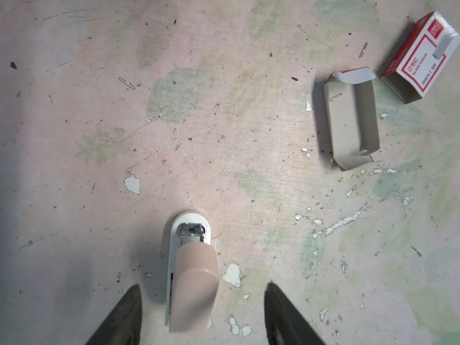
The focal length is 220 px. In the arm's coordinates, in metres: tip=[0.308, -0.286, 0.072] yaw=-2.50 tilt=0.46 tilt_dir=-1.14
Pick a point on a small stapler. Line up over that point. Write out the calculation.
Small stapler: pixel (191, 279)
Going straight down, the gripper lands at: (196, 270)
Error right in the image ≈ -0.002 m
Error up in the image ≈ -0.005 m
Image right, in the arm's axes = (cos(yaw), sin(yaw)) = (cos(-2.50), sin(-2.50)) = (-0.801, -0.598)
Image up, in the arm's axes = (-sin(yaw), cos(yaw)) = (0.598, -0.801)
Move = error right × image right + error up × image up = -0.002 × (-0.801, -0.598) + (-0.005) × (0.598, -0.801) = (-0.001, 0.005) m
Goal = tip + move = (0.308, -0.286) + (-0.001, 0.005) = (0.307, -0.281) m
Length of the move = √((-0.001)² + 0.005²) = 0.005 m
Lined up before the move (within 0.02 m)? 0.005 < 0.02, so yes
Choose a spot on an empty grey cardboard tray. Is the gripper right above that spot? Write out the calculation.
Empty grey cardboard tray: pixel (351, 119)
Going straight down, the gripper lands at: (196, 270)
Error right in the image ≈ 0.124 m
Error up in the image ≈ 0.083 m
Image right, in the arm's axes = (cos(yaw), sin(yaw)) = (cos(-2.50), sin(-2.50)) = (-0.801, -0.598)
Image up, in the arm's axes = (-sin(yaw), cos(yaw)) = (0.598, -0.801)
Move = error right × image right + error up × image up = 0.124 × (-0.801, -0.598) + 0.083 × (0.598, -0.801) = (-0.050, -0.141) m
Goal = tip + move = (0.308, -0.286) + (-0.050, -0.141) = (0.258, -0.427) m
Length of the move = √((-0.050)² + (-0.141)²) = 0.150 m
Lined up (within 0.02 m)? 0.150 ≥ 0.02, so no
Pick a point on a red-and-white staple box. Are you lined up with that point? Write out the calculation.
Red-and-white staple box: pixel (420, 55)
Going straight down, the gripper lands at: (196, 270)
Error right in the image ≈ 0.166 m
Error up in the image ≈ 0.125 m
Image right, in the arm's axes = (cos(yaw), sin(yaw)) = (cos(-2.50), sin(-2.50)) = (-0.801, -0.598)
Image up, in the arm's axes = (-sin(yaw), cos(yaw)) = (0.598, -0.801)
Move = error right × image right + error up × image up = 0.166 × (-0.801, -0.598) + 0.125 × (0.598, -0.801) = (-0.058, -0.199) m
Goal = tip + move = (0.308, -0.286) + (-0.058, -0.199) = (0.250, -0.485) m
Length of the move = √((-0.058)² + (-0.199)²) = 0.207 m
Lined up (within 0.02 m)? 0.207 ≥ 0.02, so no
